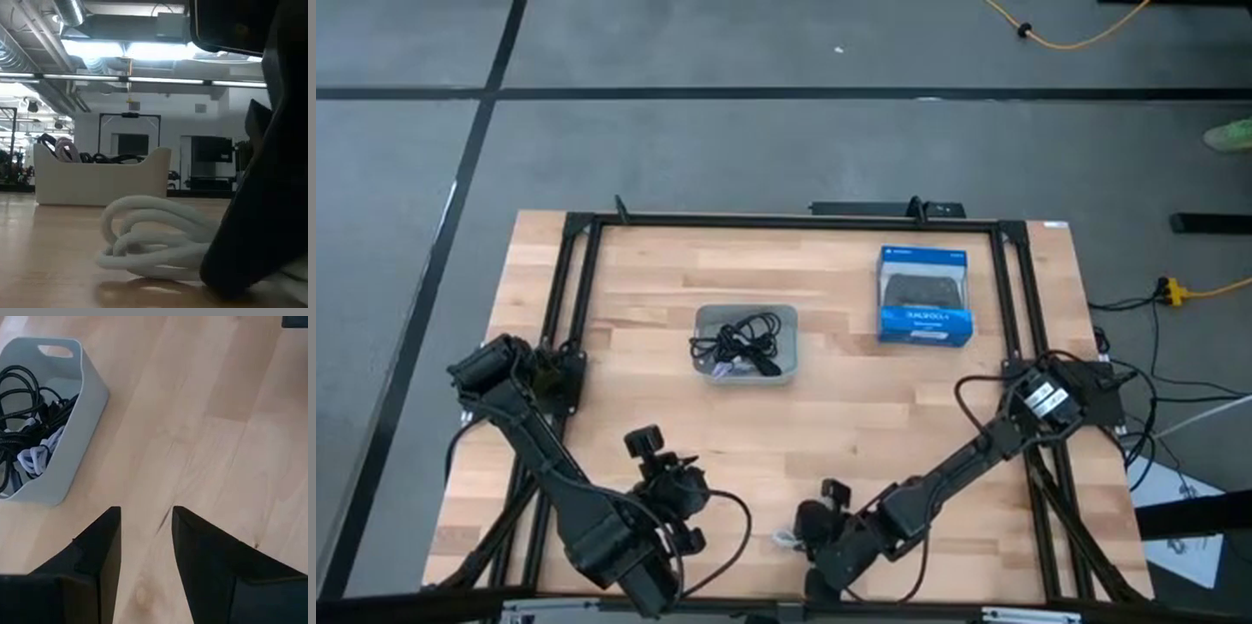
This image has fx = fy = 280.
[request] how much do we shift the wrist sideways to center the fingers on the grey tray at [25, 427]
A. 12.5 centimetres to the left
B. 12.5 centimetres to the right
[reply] A
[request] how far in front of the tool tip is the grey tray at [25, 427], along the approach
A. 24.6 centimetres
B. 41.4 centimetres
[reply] A
